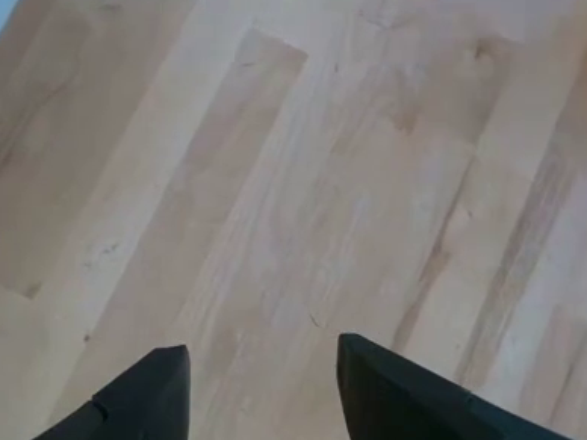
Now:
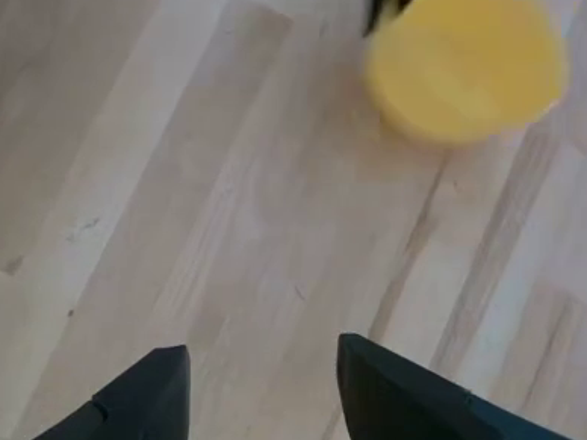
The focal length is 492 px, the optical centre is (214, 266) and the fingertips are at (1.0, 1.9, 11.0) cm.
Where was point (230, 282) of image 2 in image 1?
[244, 313]
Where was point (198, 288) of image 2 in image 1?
[213, 316]
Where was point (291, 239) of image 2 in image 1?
[305, 270]
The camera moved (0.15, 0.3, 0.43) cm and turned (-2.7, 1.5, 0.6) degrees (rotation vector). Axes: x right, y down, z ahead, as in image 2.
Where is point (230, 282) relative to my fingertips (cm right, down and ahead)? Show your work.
In image 1: (244, 313)
Lens distortion: small
With the camera's turn undone = (244, 313) rotated by (2.7, -1.5, -0.6) degrees = (231, 289)
Disparity in y = 289 − 282 = 7 px, too small to triangulate
Depth ≈ 33.3 cm
Right of the camera = (x − centre x) × depth ÷ focal length = (230 − 214) × 33.3 ÷ 492 = 1.1 cm
Down from the camera = (y − centre y) × depth ÷ focal length = (282 − 266) × 33.3 ÷ 492 = 1.1 cm
Offset = (right, down, depth) − fingertips = (1.1, 1.1, 33.3) − (1.0, 1.9, 11.0) = (0.1, -0.8, 22.3) cm
Would closing now pinch that exact spot? no
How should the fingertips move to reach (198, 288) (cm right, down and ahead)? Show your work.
In image 1: (213, 316)
Lens distortion: small
With the camera's turn undone = (213, 316) rotated by (2.7, -1.5, -0.6) degrees = (201, 293)
Disparity in y = 293 − 288 = 5 px, too small to triangulate
Depth ≈ 33.2 cm
Right of the camera = (x − centre x) × depth ÷ focal length = (198 − 214) × 33.2 ÷ 492 = -1.1 cm
Down from the camera = (y − centre y) × depth ÷ focal length = (288 − 266) × 33.2 ÷ 492 = 1.5 cm
Offset = (right, down, depth) − fingertips = (-1.1, 1.5, 33.2) − (1.0, 1.9, 11.0) = (-2.1, -0.4, 22.2) cm
Would closing now pinch that exact spot? no
